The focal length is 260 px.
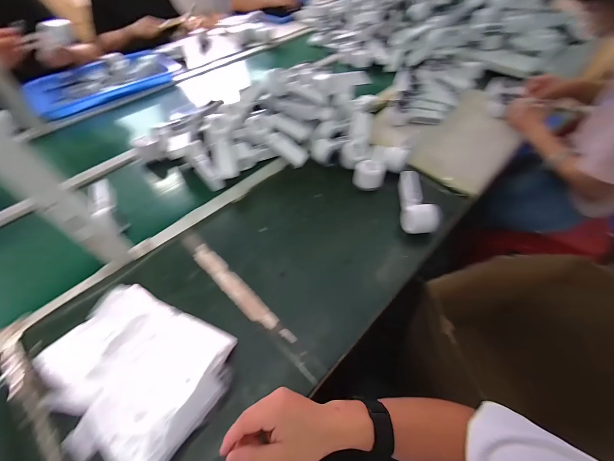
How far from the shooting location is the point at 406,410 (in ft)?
1.209

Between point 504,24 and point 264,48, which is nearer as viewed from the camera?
point 504,24

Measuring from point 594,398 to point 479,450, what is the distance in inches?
26.18

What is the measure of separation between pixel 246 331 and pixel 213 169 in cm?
38.7

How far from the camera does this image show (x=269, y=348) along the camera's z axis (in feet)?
1.385

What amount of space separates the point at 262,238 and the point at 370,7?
4.000 feet

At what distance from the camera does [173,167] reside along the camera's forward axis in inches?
30.36

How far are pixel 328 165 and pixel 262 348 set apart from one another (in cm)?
45.0

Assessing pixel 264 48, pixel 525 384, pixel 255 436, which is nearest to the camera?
pixel 255 436

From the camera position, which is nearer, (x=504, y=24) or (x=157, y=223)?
(x=157, y=223)

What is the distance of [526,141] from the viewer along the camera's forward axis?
2.344 ft

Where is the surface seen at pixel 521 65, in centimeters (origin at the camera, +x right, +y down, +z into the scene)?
(76.2, -58.7, 92.5)

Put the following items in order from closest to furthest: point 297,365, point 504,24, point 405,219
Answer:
point 297,365
point 405,219
point 504,24

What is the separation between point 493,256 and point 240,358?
76.2cm

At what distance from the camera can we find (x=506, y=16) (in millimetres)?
955

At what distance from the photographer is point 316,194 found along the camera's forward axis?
2.044 ft

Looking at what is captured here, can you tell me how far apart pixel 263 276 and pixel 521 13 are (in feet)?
4.345

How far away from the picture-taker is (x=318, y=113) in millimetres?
714

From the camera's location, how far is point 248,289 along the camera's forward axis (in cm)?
48.3

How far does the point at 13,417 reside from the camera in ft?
1.215

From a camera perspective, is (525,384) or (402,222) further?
(525,384)

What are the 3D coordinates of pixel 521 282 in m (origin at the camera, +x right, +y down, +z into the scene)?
(0.548, 0.134, 0.664)

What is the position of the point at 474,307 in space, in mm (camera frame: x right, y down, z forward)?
(549, 253, 854)
